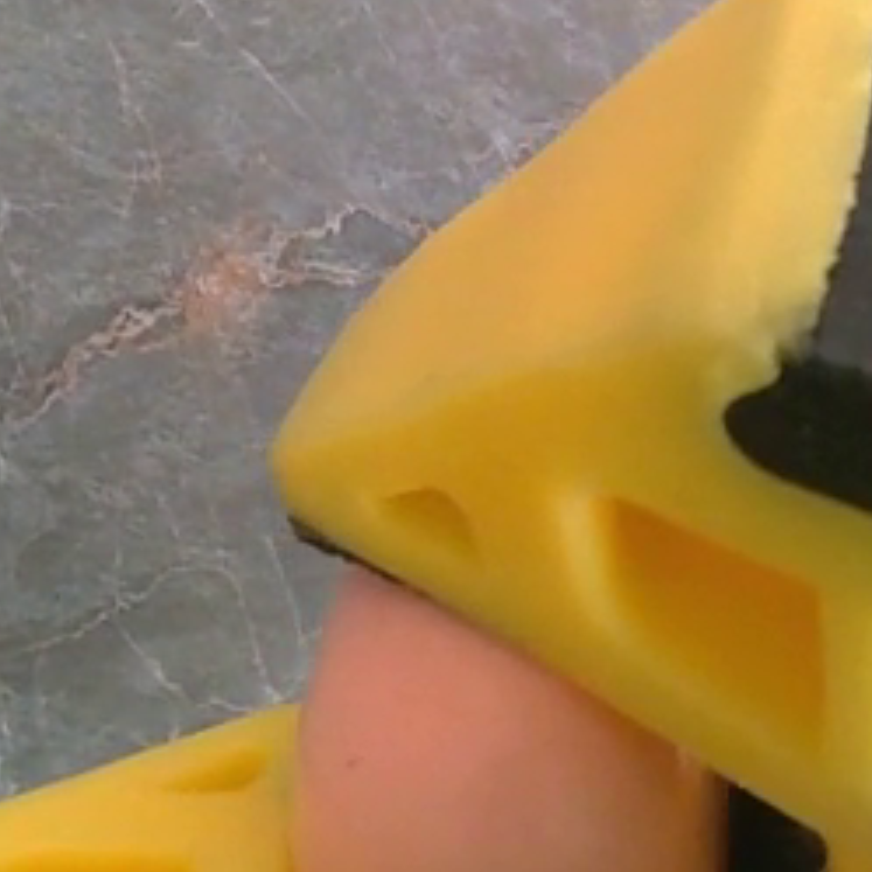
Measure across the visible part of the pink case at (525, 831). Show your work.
True size: about 2.0 cm
Edges: (295, 831), (723, 831)
Size in pixels = 723 - 295 = 428 px
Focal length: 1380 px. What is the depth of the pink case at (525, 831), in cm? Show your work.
Depth = focal length * true size / size in pixels = 1380 * 2.0 / 428 = 6.4 cm
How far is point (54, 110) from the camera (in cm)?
16.1
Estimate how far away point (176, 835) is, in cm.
6.7
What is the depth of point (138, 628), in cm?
14.9
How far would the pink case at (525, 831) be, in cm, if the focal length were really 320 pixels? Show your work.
Depth = focal length * true size / size in pixels = 320 * 2.0 / 428 = 1.5 cm
